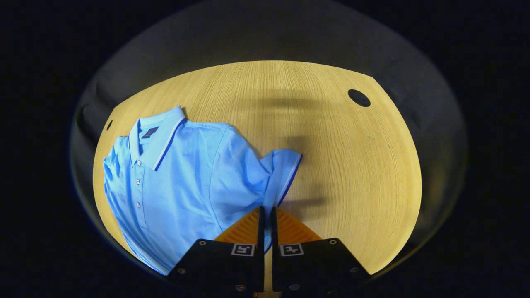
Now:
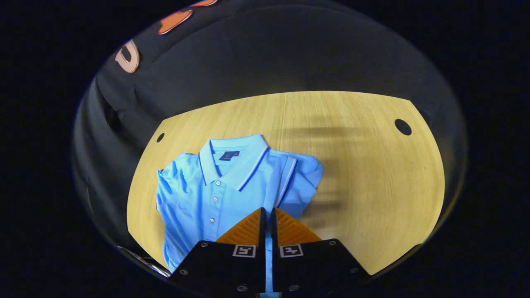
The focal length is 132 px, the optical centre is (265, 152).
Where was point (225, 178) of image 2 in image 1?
[144, 157]
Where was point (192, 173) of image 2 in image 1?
[123, 155]
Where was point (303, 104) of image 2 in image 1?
[236, 73]
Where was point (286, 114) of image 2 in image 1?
[214, 83]
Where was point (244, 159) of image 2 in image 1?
[159, 134]
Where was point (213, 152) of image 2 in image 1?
[140, 131]
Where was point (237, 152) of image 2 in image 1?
[157, 128]
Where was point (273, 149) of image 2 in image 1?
[188, 121]
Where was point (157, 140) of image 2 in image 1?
[107, 129]
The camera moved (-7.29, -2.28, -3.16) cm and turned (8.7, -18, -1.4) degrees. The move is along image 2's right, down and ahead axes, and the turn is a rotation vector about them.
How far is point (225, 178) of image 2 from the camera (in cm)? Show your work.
In image 1: (144, 157)
Lens distortion: too large to triangulate
Depth ~ 23.4 cm
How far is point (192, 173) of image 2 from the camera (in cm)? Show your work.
In image 1: (123, 155)
Lens distortion: too large to triangulate
Depth ~ 26.6 cm
